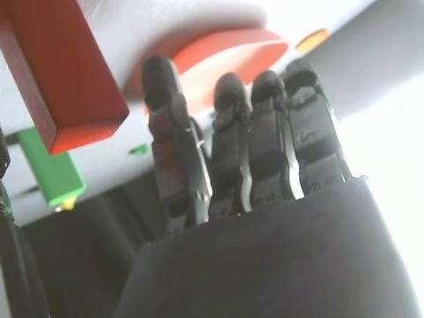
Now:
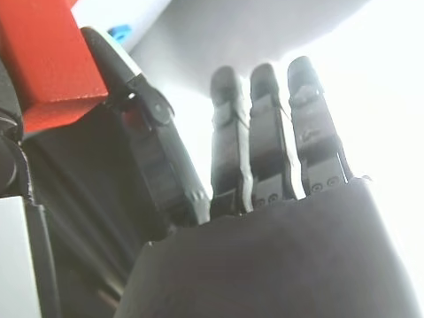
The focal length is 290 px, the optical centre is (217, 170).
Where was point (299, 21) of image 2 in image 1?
[353, 100]
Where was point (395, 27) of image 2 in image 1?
[421, 104]
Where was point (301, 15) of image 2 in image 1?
[355, 96]
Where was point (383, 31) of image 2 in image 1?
[413, 106]
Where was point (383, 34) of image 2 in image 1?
[413, 108]
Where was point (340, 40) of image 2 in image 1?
[383, 112]
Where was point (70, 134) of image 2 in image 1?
[148, 185]
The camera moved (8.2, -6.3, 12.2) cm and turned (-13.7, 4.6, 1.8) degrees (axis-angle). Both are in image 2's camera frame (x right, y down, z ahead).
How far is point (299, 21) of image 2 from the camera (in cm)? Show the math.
Same point in image 1: (353, 100)
Lens distortion: small
With the camera's turn undone = (353, 100) rotated by (13.7, -4.6, -1.8) degrees = (333, 20)
Shift in x = 333 - 299 = 34 px
Pixels from centre = 333 - 217 = 116 px
Depth = (focal length * move right - pixels from centre * move ahead) / shift = (290 * 8.2 - 116 * 12.2) / 34 = (2378 - 1415.2) / 34 = 962.8 / 34 = 28.3 cm
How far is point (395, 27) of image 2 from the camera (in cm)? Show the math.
Same point in image 1: (421, 104)
Lens distortion: small
With the camera's turn undone = (421, 104) rotated by (13.7, -4.6, -1.8) degrees = (401, 25)
Shift in x = 401 - 395 = 6 px, too small to triangulate
Estimated depth ≈ 25.0 cm
